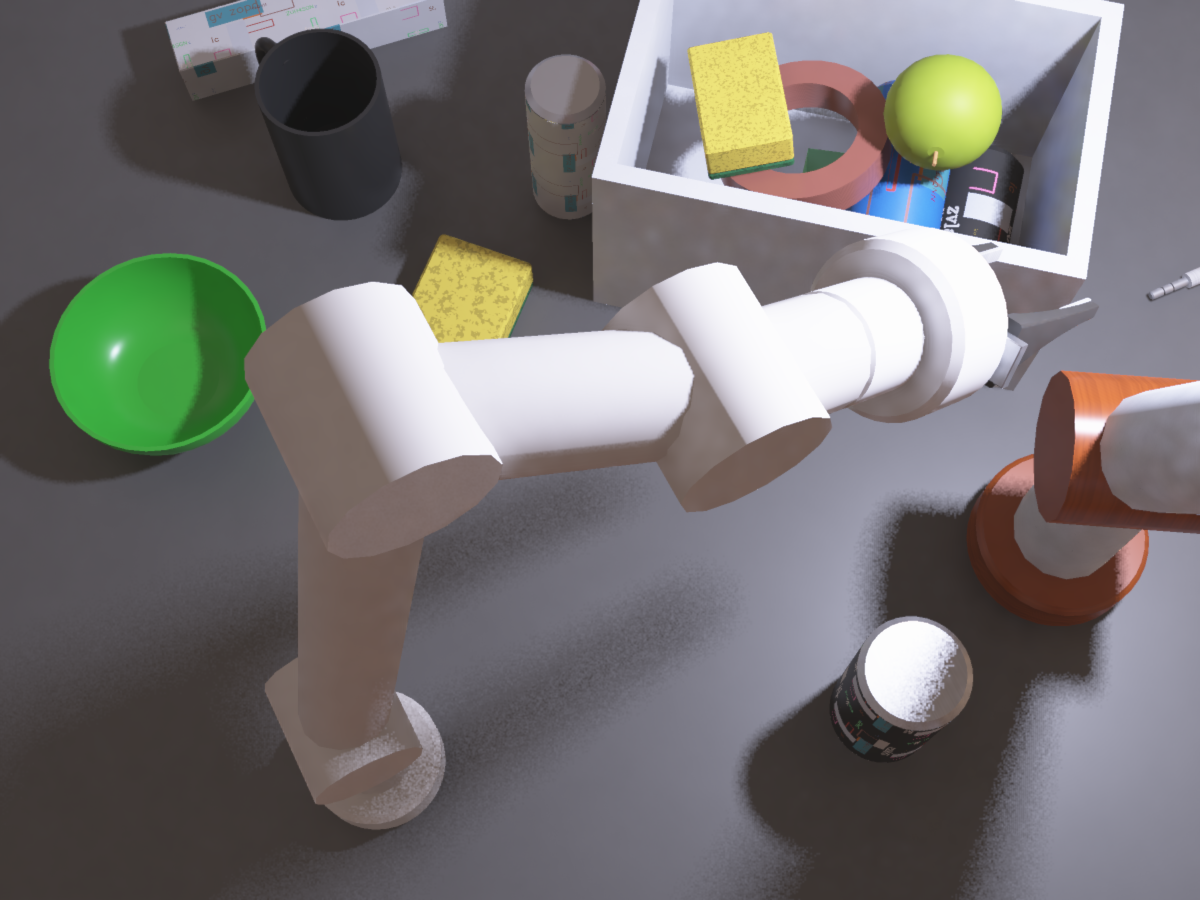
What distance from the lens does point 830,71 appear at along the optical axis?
39.84 inches

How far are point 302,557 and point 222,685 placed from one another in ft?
1.404

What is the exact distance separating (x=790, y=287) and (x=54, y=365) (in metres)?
0.489

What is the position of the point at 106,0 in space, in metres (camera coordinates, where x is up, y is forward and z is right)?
(0.347, 1.174, -0.381)

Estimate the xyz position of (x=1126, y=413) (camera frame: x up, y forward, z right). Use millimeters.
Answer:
(19, 784, 271)

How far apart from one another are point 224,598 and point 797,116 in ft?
1.774

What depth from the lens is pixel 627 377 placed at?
1.716 ft

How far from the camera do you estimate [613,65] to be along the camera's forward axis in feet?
3.780

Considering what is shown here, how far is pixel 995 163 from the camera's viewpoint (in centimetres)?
103.5

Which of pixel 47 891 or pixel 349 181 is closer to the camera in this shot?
pixel 47 891

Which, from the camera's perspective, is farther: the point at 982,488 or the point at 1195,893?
the point at 982,488

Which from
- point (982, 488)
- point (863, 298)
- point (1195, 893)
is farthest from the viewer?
point (982, 488)

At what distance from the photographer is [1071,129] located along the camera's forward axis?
983 mm

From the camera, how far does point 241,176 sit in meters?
1.119

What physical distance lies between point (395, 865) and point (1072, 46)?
0.683m

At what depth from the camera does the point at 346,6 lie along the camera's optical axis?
3.691 feet

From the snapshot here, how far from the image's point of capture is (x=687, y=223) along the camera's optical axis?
0.948 m
